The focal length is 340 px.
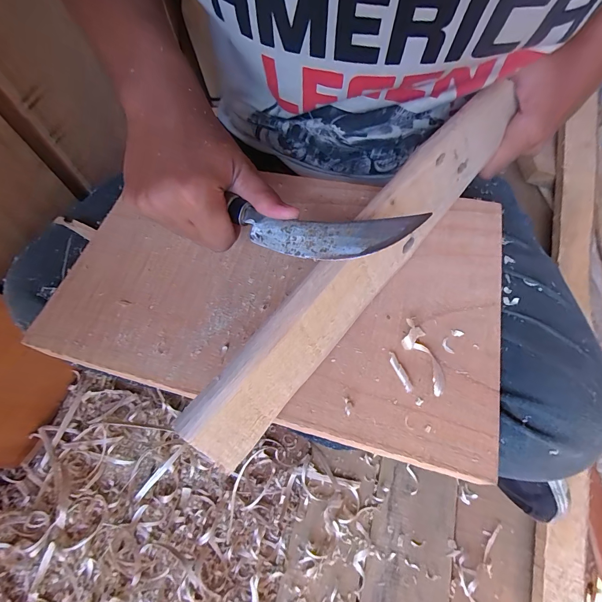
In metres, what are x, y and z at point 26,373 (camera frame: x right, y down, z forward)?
(-0.320, 0.084, 0.393)

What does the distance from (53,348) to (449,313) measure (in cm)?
28.3

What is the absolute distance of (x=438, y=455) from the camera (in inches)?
7.56

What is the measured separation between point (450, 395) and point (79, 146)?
46.2cm

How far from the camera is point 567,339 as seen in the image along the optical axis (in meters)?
0.230

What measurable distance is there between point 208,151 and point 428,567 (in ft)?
1.503

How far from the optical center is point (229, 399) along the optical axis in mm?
174

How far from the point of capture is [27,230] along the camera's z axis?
0.368 meters

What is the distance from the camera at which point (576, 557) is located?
13.31 inches

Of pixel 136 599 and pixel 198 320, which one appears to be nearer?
pixel 198 320

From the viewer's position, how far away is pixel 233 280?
259 mm

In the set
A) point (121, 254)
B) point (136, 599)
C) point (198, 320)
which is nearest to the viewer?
point (198, 320)

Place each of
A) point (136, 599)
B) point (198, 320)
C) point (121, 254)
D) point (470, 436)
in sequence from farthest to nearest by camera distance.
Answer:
point (136, 599) → point (121, 254) → point (198, 320) → point (470, 436)

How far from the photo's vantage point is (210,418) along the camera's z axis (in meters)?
0.170

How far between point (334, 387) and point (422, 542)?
0.959 ft

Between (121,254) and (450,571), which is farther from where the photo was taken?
(450,571)

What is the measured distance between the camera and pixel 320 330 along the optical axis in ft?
0.662

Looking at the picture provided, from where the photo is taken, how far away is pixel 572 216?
0.461m

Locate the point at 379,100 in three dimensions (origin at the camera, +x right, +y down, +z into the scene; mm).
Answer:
(65, -167, 280)

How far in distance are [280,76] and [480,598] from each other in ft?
1.753

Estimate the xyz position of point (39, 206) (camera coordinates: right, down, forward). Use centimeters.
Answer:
(-28.9, -10.4, 37.2)

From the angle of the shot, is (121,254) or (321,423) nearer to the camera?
(321,423)

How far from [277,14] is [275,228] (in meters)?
0.136
